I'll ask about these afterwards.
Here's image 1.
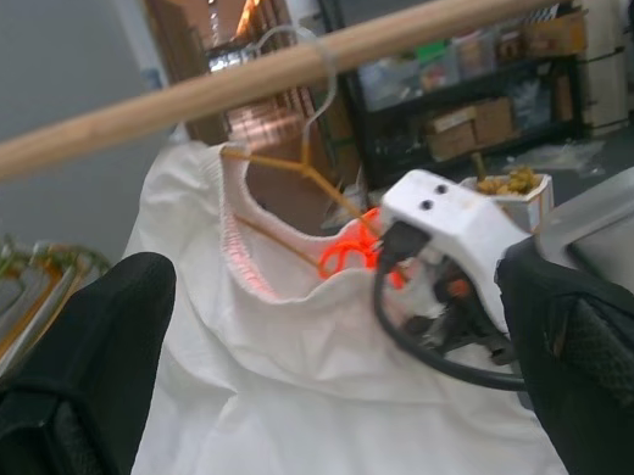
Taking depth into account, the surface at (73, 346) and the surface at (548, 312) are 73 millimetres apart.
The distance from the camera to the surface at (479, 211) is 246 millimetres.
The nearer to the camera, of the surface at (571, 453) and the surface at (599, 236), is the surface at (571, 453).
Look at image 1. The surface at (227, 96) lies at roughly 286 millimetres from the camera.
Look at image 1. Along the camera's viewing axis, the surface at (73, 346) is 65 millimetres out.
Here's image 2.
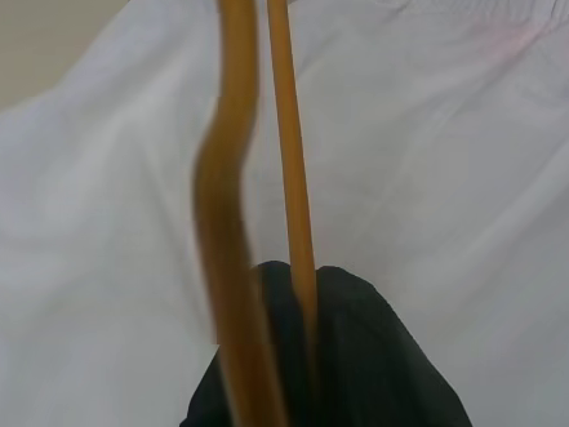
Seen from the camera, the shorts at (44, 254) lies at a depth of 213 millimetres.
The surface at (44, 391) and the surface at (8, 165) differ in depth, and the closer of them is the surface at (44, 391).
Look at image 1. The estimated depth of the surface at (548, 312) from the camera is 80 millimetres.
